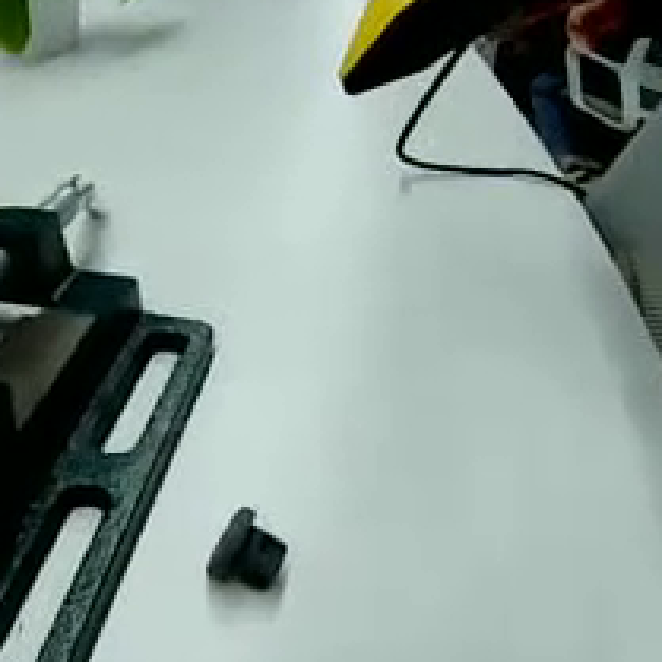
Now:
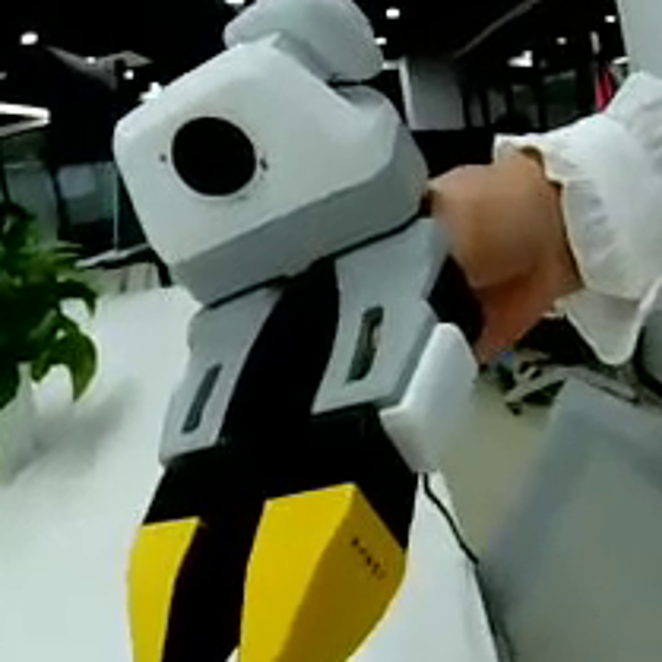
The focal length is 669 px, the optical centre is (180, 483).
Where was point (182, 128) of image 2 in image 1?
moved
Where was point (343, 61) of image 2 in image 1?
moved
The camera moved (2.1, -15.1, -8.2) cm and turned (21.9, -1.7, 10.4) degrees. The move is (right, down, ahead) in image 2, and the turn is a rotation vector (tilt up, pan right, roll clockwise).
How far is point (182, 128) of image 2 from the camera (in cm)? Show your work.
Match in image 1: it moved, so can't triangulate
Depth ≈ 15.6 cm
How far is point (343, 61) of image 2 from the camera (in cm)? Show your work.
Match in image 1: it moved, so can't triangulate
Depth ≈ 15.4 cm
